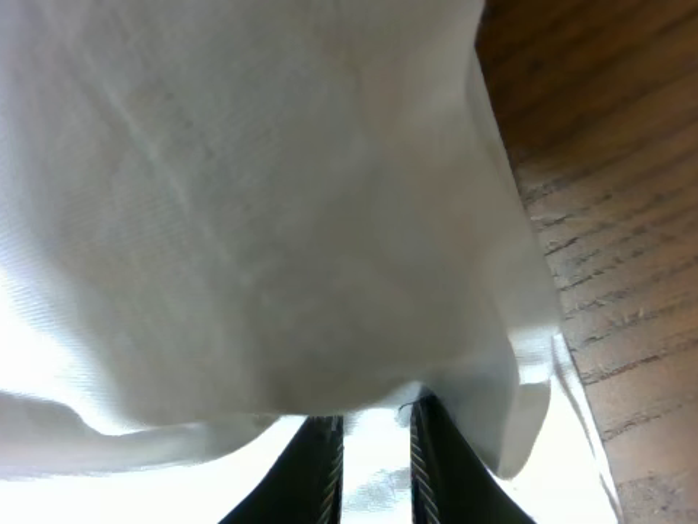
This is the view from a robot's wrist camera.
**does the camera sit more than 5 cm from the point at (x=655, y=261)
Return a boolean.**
True

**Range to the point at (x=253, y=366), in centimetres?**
9.3

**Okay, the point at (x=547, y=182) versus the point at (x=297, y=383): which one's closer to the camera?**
point at (x=547, y=182)

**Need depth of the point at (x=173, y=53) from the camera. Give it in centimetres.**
6.5

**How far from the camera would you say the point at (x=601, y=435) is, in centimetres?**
9.6

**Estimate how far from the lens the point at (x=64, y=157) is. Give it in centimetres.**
7.5

